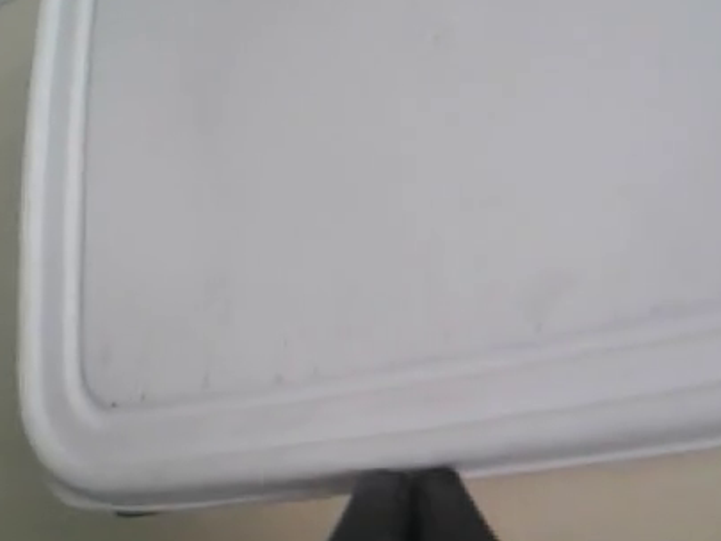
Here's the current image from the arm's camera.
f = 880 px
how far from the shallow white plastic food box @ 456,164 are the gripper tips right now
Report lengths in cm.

about 6.0 cm

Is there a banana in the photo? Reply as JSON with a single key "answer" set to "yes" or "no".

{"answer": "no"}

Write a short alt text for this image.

A close view from above of a white, smudged, lid-like object on a beige surface, with a dark gripper at the bottom edge.

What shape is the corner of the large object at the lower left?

Rounded

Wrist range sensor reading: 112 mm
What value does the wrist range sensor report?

The wrist range sensor reports 112 mm.

